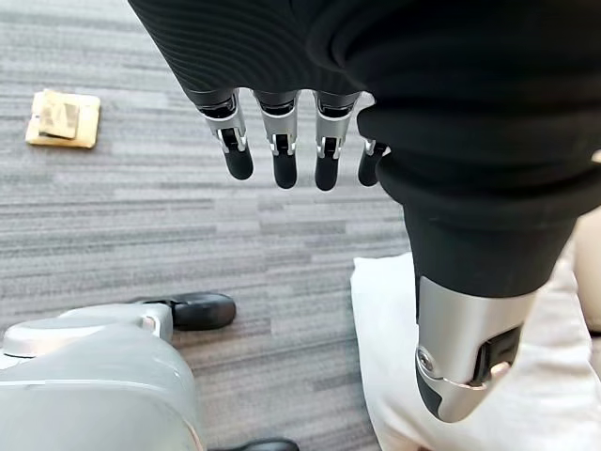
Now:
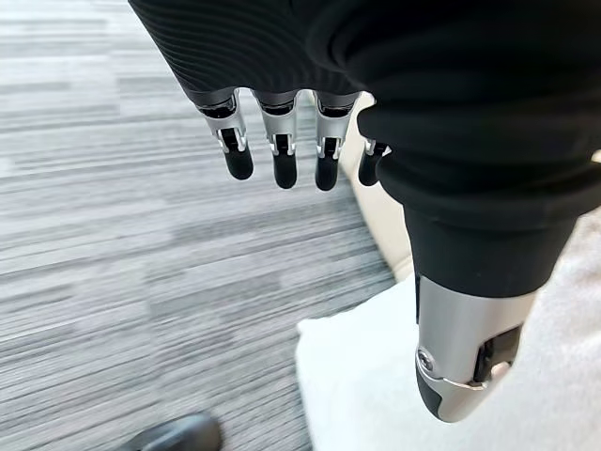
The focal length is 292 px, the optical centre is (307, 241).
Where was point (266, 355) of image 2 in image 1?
[330, 274]
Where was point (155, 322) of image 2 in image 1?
[262, 237]
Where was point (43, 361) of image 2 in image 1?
[194, 246]
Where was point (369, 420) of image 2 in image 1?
[404, 316]
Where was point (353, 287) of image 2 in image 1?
[395, 242]
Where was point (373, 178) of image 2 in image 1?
on the gripper
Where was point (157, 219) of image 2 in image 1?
[266, 163]
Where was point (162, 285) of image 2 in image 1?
[268, 212]
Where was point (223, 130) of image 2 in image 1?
on the gripper
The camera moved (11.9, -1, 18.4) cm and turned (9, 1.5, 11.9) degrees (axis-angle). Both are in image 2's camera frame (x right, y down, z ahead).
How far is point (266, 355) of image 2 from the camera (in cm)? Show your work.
In image 1: (330, 274)
Lens distortion: small
With the camera's turn undone = (330, 274) rotated by (-9, -1.5, -11.9) degrees = (334, 316)
Parallax in x = 334 - 266 = 68 px
Pixels from centre = 334 - 307 = 27 px
Depth = (focal length × move right - pixels from centre × move ahead) / parallax = (292 × 11.9 - 27 × 18.4) / 68 = (3474.8 - 496.8) / 68 = 2978 / 68 = 43.8 cm
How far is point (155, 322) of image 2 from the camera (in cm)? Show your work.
In image 1: (262, 237)
Lens distortion: small
With the camera's turn undone = (262, 237) rotated by (-9, -1.5, -11.9) degrees = (259, 293)
Parallax in x = 259 - 155 = 104 px
Pixels from centre = 259 - 307 = -48 px
Depth = (focal length × move right - pixels from centre × move ahead) / parallax = (292 × 11.9 - (-48) × 18.4) / 104 = (3474.8 - (-883.2)) / 104 = 4358 / 104 = 41.9 cm
